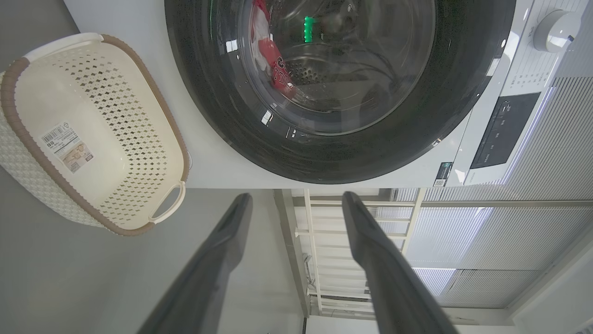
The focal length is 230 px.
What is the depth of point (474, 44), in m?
0.292
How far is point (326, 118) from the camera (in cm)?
42.6
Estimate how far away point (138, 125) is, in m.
0.439
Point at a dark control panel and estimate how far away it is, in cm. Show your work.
Pixel: (505, 130)
Edge pixels: (485, 166), (519, 94)
Apparent size = sqrt((519 - 485)^2 + (166 - 94)^2) = 80 px
Actual size: about 14.4 cm
Distance from the camera = focal length * actual size / apparent size = 230 * 14.4 / 80 = 41.4 cm
